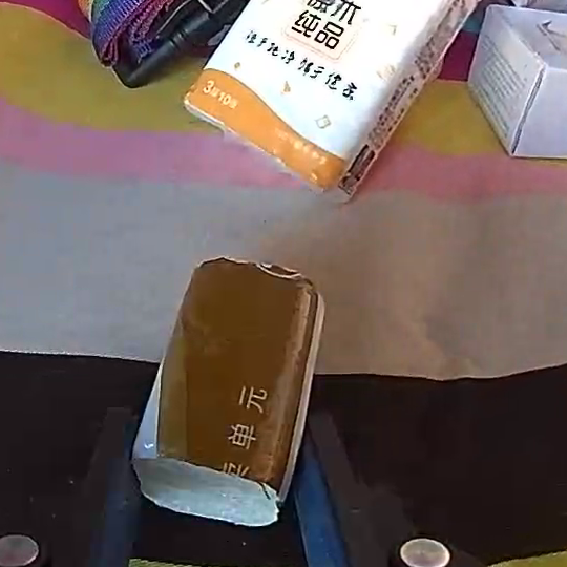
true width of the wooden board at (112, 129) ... No wooden board in view
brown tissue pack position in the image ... (236, 385)
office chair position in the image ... No office chair visible
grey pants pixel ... No grey pants in this image
